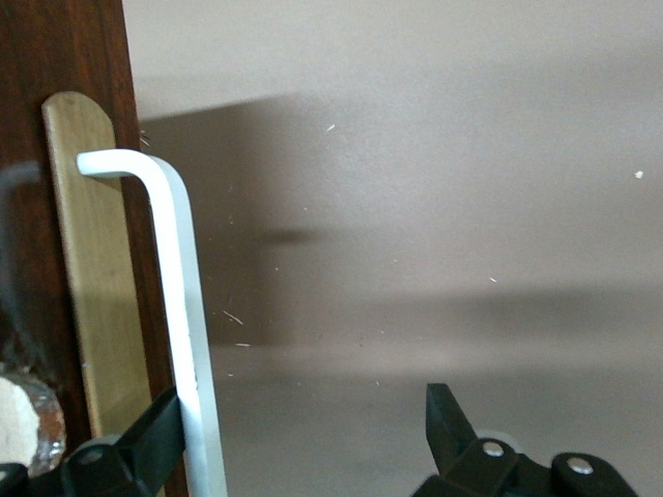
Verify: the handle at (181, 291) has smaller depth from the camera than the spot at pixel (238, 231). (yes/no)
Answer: yes
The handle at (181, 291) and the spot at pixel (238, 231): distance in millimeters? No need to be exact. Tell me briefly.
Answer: 165 mm
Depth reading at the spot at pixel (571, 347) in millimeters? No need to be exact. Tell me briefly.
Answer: About 251 mm.
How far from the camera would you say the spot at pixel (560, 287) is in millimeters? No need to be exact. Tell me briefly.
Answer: Somewhere near 248 mm.
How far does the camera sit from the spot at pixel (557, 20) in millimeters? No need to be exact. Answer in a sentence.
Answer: I'd say 234 mm.
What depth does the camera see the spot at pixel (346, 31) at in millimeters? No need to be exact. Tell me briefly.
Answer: Close to 257 mm.
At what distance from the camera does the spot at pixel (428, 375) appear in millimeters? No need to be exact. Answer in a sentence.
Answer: The spot at pixel (428, 375) sits about 270 mm away.
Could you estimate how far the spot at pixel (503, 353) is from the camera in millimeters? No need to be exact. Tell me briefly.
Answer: Approximately 259 mm.
